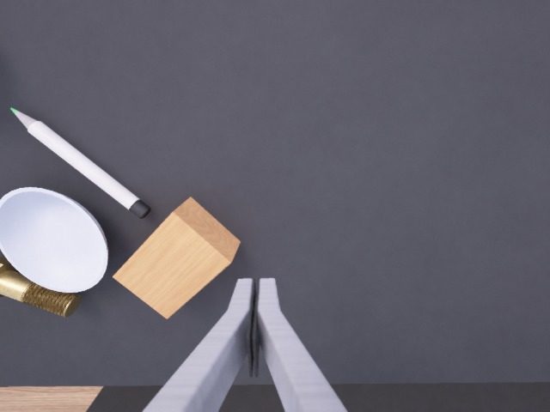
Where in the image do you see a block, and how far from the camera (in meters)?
(179, 258), 0.190 meters

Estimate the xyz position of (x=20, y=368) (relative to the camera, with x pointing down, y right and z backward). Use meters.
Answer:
(0.178, -0.278, -0.299)

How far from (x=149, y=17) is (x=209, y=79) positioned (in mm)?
49

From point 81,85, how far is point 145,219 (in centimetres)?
10.3

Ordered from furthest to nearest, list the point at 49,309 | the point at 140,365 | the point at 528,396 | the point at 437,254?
1. the point at 528,396
2. the point at 140,365
3. the point at 49,309
4. the point at 437,254

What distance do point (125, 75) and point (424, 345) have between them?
315 mm

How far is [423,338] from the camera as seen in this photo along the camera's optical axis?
0.772ft

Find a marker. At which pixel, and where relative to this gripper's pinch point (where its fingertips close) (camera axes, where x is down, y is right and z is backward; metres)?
(83, 165), offset (-0.073, -0.129, -0.064)

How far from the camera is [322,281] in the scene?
22.4 centimetres

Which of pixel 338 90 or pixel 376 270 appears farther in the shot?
pixel 376 270

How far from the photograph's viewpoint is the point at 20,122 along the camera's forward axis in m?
0.20

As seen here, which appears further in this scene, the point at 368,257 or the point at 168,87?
the point at 368,257

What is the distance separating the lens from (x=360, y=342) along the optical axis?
24.3 cm

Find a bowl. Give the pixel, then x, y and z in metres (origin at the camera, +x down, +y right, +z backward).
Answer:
(51, 239), at (0.028, -0.187, -0.229)

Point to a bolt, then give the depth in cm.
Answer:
(35,292), 22.9 cm

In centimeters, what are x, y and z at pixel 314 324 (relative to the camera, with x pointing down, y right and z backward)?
(10.4, 3.4, -24.0)

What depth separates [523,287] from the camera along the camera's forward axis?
0.688 feet

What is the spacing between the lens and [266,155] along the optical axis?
0.630ft

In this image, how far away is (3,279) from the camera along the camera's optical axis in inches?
8.95

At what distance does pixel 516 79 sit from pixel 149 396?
29.45 inches

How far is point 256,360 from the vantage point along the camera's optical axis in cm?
10.2
